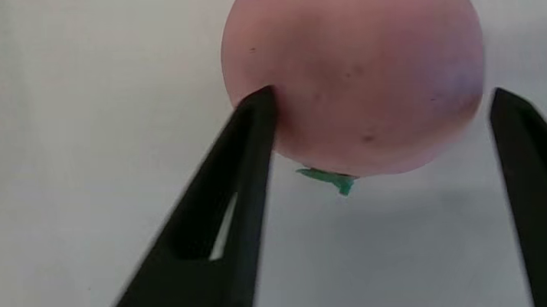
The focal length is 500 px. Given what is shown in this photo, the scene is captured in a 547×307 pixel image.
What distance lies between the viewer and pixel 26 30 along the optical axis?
151 mm

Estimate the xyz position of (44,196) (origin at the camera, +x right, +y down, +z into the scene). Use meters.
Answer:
(-0.074, 0.014, 0.161)

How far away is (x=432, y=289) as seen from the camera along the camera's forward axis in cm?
17.4

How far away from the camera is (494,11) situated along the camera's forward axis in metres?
0.161

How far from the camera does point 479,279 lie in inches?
6.92

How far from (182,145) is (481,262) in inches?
4.47

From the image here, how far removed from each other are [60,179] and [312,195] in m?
0.082

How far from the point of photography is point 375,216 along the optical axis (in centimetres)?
16.7

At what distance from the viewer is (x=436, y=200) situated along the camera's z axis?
168mm

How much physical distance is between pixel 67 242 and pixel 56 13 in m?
0.075

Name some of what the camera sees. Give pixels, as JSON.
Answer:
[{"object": "peach", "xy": [354, 52]}]

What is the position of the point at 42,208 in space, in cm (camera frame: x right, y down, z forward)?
(-7.5, 1.8, 16.2)

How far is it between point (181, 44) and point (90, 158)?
0.155ft

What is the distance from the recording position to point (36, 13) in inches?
5.93

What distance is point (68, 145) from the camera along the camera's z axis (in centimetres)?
15.9
